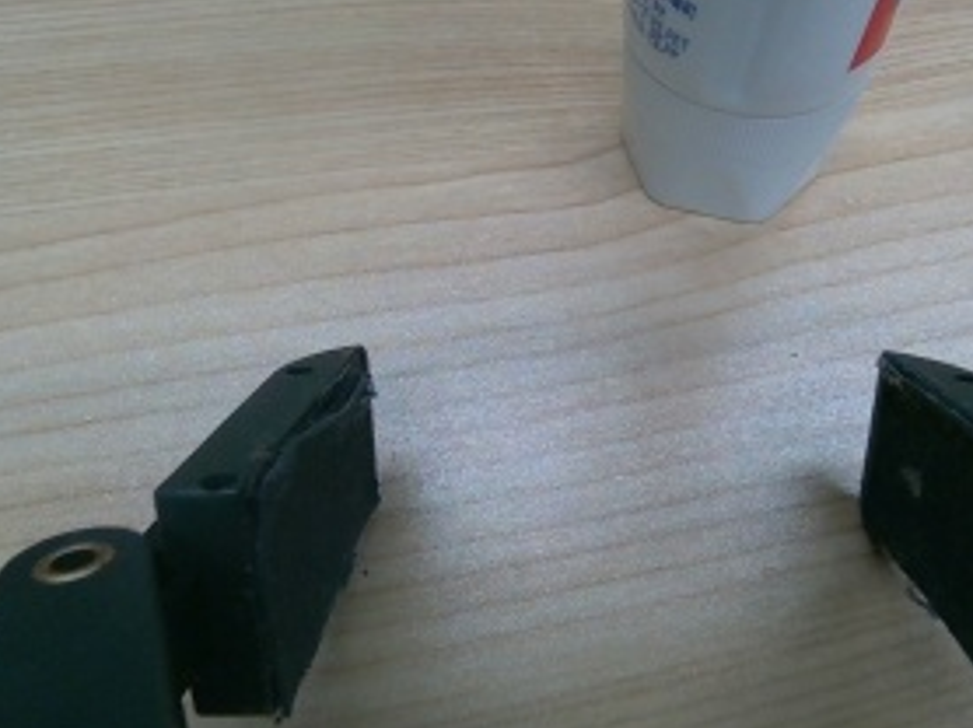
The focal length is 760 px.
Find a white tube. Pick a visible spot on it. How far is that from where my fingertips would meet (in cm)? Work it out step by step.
Where the fingertips would meet: at (614, 408), depth ~ 11.4 cm
White tube: at (757, 12), depth ~ 9.3 cm
Forward = object depth - fingertip depth = 9.3 - 11.4 = -2.1 cm
Right of the fingertips ~ 1.6 cm
Down from the fingertips ~ -5.0 cm
Distance = sqrt(forward**2 + right**2 + down**2) = sqrt((-2.1)**2 + 1.6**2 + (-5.0)**2) = 5.7 cm
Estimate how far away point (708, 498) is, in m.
0.11
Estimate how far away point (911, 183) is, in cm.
13.4
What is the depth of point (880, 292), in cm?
12.3
